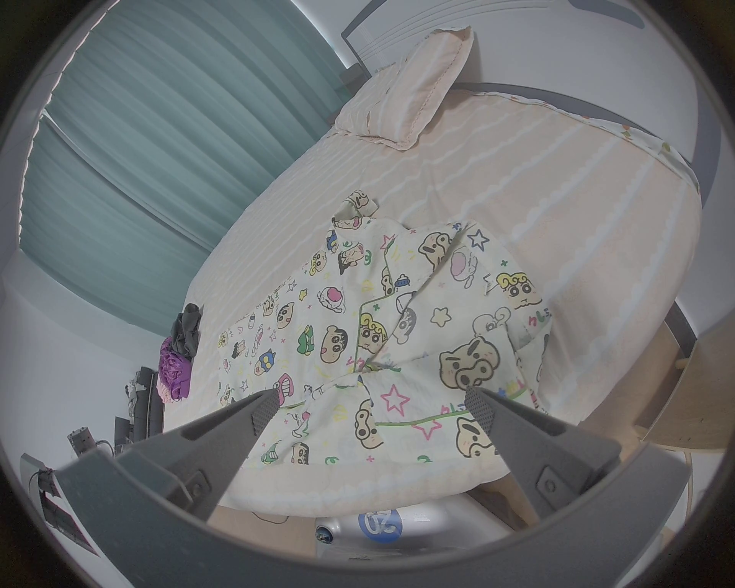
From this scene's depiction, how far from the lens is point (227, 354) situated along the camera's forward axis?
42.3 cm

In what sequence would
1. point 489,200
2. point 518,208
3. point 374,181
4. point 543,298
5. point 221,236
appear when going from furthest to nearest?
point 221,236
point 374,181
point 489,200
point 518,208
point 543,298

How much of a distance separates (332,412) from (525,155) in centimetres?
48.0

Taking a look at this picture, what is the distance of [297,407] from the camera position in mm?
241

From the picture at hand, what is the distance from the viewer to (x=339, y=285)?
30.9 centimetres

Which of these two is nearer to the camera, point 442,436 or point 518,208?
point 442,436

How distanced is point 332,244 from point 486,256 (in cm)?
25.7

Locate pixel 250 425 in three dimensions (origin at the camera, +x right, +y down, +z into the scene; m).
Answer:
(-0.047, 0.053, 0.064)

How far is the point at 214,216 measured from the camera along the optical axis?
1290 millimetres

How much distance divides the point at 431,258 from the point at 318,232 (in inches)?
11.41

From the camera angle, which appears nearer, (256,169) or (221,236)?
(256,169)

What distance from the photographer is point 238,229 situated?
0.984 metres

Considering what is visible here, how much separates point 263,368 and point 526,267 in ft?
1.419

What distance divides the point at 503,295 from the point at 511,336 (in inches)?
1.69

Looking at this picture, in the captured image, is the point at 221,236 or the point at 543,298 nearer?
the point at 543,298

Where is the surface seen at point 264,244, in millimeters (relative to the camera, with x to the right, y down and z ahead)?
(-335, -162, 594)

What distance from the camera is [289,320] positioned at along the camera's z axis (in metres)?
0.342

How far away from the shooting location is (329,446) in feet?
0.636

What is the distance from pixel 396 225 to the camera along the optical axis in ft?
0.856

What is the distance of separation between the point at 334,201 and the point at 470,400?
1.586 ft

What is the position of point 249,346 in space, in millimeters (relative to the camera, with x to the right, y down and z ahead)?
(-259, 114, 389)

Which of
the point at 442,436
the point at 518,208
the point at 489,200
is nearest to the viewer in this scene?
the point at 442,436

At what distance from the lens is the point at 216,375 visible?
43.0cm
